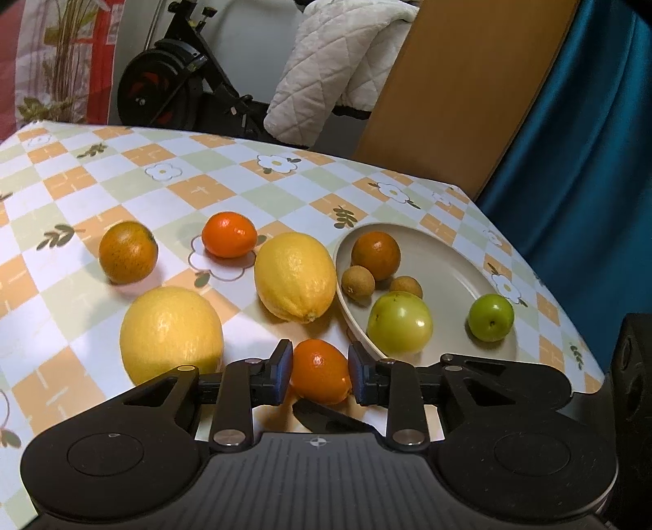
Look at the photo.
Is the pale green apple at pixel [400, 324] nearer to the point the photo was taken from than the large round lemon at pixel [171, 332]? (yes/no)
no
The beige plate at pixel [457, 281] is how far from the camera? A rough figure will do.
32 centimetres
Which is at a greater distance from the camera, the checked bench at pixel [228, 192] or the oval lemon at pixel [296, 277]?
the checked bench
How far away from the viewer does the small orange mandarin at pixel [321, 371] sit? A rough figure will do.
15 centimetres
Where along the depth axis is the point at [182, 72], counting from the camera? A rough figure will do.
85 centimetres
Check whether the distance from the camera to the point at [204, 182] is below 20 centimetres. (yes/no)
no
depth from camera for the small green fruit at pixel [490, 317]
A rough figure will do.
24 centimetres
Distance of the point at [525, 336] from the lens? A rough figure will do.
31 centimetres
